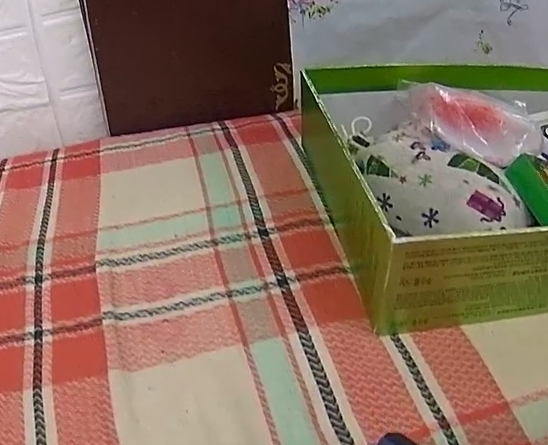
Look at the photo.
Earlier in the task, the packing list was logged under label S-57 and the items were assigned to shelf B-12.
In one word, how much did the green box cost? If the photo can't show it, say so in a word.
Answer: Unknown
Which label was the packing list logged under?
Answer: Label S-57
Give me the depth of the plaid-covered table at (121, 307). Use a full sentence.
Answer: The depth of the plaid-covered table at (121, 307) is 32.8 cm.
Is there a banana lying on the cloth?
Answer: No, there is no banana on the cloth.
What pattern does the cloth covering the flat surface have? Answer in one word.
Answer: Plaid
